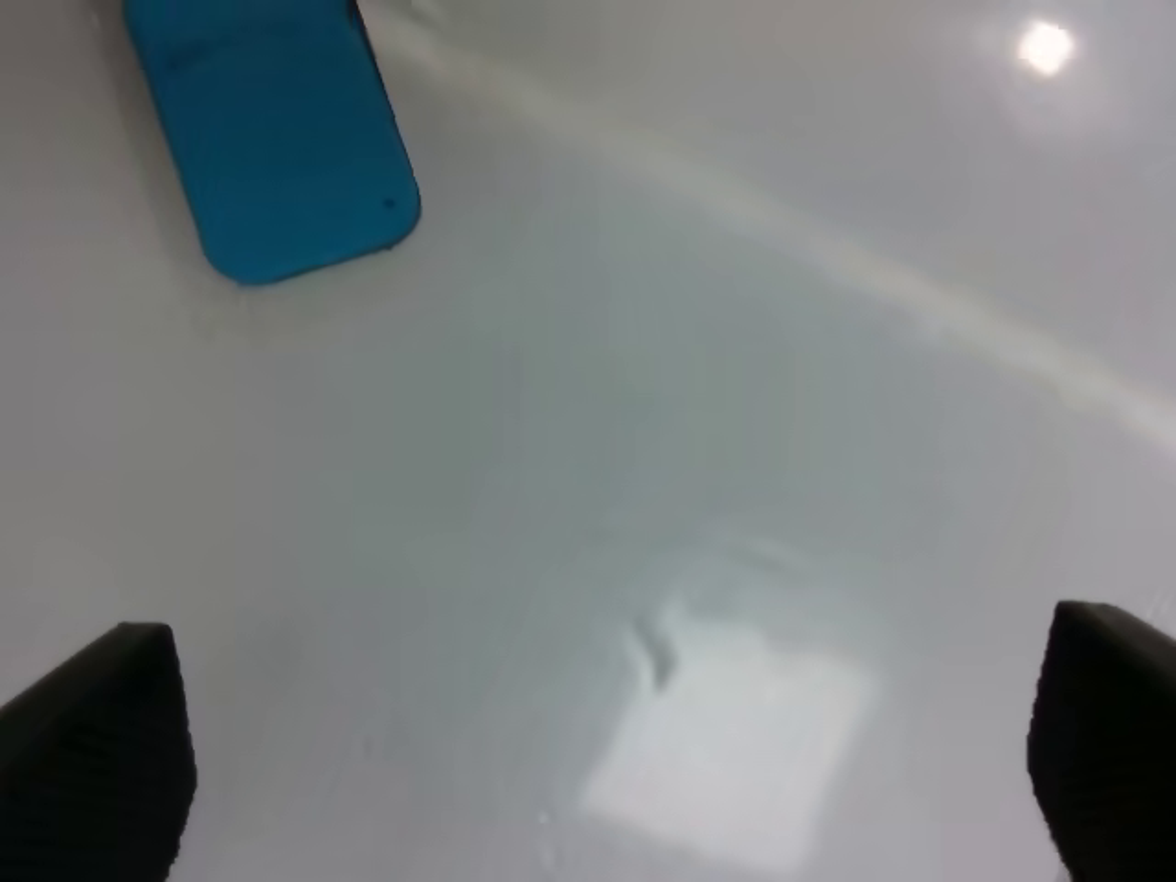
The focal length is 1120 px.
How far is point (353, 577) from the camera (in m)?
0.31
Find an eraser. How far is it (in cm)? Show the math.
Position in the image: (278, 135)
Opposite edges: (172, 152), (381, 82)
Apparent span = √((381 - 172)² + (152 - 82)²) = 220 px
Real span ≈ 5.3 cm
Distance = focal length × real span / apparent span = 1120 × 5.3 / 220 = 27.0 cm
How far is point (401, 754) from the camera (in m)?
0.31
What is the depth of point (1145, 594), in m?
0.33
